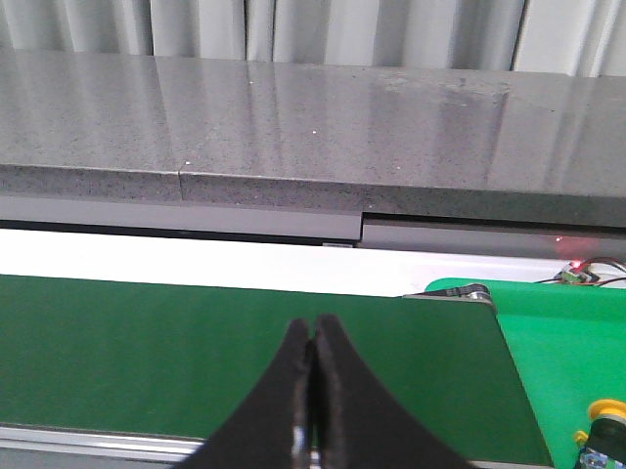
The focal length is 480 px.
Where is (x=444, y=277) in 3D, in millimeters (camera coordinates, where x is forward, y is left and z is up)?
(564, -157, -63)

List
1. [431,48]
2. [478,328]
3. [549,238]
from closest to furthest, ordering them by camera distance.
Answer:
[478,328], [549,238], [431,48]

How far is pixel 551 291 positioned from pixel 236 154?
1.296 feet

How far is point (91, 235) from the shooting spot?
0.611 m

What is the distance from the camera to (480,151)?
0.649 metres

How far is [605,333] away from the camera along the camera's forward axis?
0.486 meters

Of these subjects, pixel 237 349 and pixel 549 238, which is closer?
pixel 237 349

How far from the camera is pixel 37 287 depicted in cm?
41.9

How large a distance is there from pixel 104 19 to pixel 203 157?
2.230ft

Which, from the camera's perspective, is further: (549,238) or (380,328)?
(549,238)

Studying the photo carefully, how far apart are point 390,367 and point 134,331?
0.199m

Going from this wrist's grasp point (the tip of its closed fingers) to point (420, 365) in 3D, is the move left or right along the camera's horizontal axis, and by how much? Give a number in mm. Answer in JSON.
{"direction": "right", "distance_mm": 78}

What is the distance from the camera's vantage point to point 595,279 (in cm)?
55.6

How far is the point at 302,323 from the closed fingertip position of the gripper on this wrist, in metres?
0.013

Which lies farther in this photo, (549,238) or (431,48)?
(431,48)

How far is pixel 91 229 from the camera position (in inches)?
24.79

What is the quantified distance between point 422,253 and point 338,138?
0.661 ft

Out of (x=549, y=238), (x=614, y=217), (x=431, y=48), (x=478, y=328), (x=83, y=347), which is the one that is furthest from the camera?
(x=431, y=48)

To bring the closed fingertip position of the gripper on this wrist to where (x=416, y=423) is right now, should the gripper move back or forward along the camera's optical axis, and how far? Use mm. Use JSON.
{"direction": "back", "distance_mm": 46}

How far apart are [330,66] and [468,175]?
0.549 m

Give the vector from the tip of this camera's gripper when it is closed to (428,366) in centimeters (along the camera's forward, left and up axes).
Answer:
(23.8, -8.4, -7.3)

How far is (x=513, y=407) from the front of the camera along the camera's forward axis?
12.89 inches

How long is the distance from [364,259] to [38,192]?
1.329 feet

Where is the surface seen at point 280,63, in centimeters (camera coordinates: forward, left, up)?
(104.5, 6.4, 34.5)

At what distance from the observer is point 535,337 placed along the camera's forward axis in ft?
1.574

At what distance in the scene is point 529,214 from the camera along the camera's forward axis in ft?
1.846

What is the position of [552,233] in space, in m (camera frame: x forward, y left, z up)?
(0.593, -0.296, -0.012)
